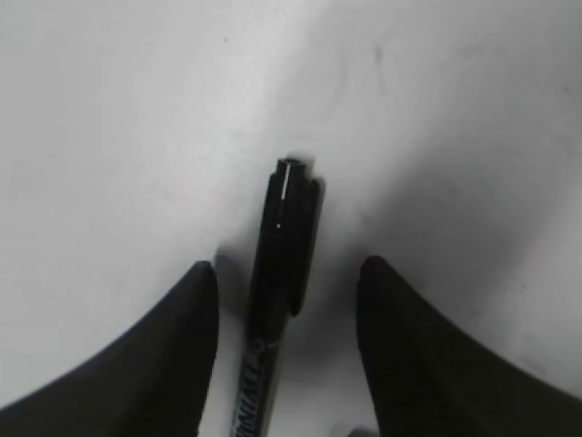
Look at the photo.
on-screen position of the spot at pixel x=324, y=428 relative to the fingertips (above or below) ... Below
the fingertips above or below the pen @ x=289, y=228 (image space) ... Below
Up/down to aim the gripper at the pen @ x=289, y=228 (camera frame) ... Up
